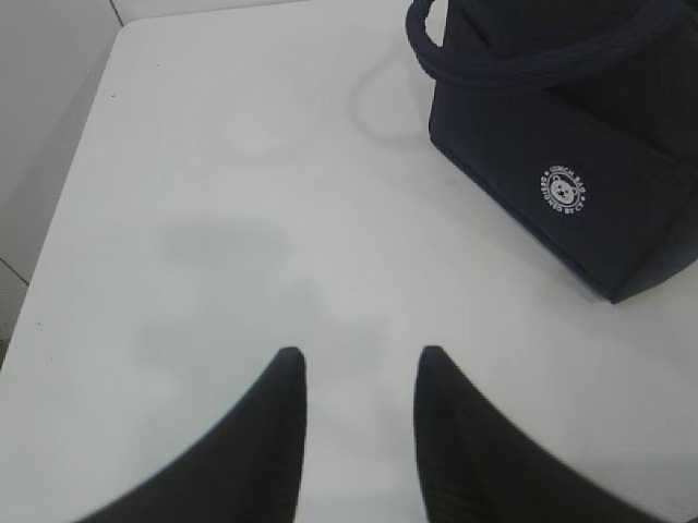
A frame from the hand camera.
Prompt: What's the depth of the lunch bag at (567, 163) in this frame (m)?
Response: About 0.340 m.

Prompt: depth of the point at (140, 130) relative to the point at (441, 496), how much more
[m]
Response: About 0.433 m.

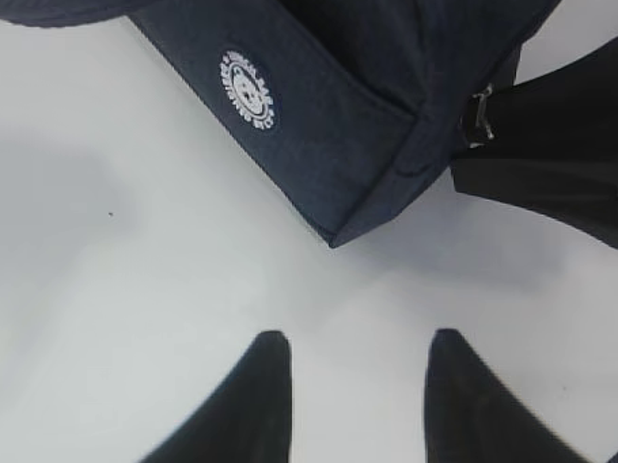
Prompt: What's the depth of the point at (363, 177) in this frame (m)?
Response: About 0.227 m.

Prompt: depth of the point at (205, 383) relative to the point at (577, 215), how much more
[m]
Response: About 0.095 m.

